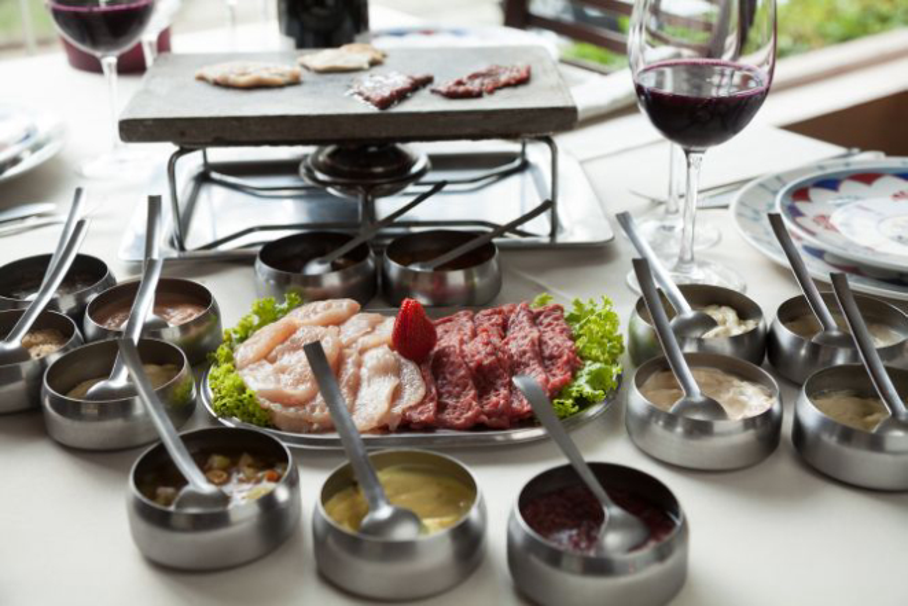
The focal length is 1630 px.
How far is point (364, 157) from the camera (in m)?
1.272
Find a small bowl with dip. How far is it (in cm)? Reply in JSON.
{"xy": [401, 557], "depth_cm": 80.9}
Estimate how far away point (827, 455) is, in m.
0.908
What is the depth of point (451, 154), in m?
1.401
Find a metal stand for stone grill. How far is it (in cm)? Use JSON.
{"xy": [363, 199], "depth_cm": 120.4}
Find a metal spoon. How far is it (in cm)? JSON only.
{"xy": [360, 459], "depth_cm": 85.4}
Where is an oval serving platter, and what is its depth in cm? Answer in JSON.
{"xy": [418, 439], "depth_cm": 92.8}
